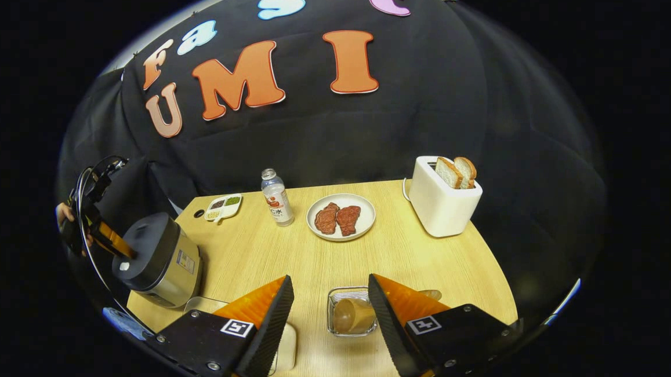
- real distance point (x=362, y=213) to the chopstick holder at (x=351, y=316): 38.4 cm
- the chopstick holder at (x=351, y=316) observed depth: 20.3 cm
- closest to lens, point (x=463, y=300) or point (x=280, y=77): Point (x=463, y=300)
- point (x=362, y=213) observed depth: 56.4 cm
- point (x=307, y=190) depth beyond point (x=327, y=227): 22.6 cm
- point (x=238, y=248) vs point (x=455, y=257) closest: Point (x=455, y=257)
